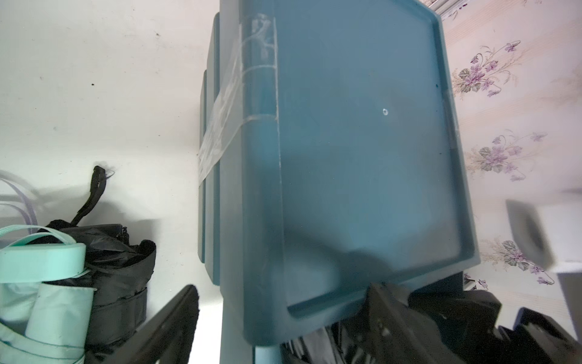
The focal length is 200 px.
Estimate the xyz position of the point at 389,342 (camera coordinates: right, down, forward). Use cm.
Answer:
(3.9, 5.8, 7.8)

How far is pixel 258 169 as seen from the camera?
0.283 ft

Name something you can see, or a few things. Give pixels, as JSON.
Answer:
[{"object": "umbrella", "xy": [331, 347]}]

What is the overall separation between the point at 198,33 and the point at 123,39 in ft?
0.328

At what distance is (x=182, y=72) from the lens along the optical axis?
29.7 cm

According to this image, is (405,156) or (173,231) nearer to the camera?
(405,156)

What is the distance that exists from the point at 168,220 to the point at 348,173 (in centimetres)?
24.3

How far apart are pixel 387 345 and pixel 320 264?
0.039 meters

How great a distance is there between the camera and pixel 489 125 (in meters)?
0.551

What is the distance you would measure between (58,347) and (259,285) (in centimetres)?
19.5

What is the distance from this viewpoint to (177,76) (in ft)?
0.963

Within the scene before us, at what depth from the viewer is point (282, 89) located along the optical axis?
106 mm

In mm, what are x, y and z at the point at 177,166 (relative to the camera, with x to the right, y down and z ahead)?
(-149, -17, 277)

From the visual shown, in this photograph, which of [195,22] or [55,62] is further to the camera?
[195,22]

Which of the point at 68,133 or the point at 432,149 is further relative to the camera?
the point at 68,133

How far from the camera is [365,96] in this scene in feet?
0.453

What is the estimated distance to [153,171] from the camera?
263 millimetres

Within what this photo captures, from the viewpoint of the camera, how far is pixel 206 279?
27.5 centimetres
